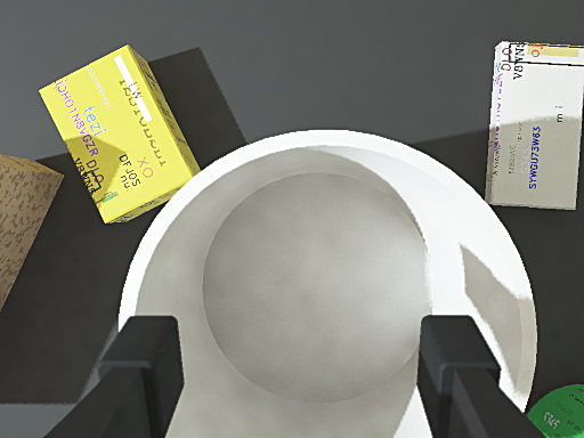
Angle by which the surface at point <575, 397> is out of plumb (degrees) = 0°
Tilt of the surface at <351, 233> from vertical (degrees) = 90°
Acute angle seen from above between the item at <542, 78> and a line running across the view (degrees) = 86°
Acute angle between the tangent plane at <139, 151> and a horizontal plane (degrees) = 0°
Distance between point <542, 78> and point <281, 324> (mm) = 156 mm
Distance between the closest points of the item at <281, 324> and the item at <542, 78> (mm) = 28 mm
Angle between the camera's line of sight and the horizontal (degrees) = 88°
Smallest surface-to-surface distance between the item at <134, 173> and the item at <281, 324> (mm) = 13 mm
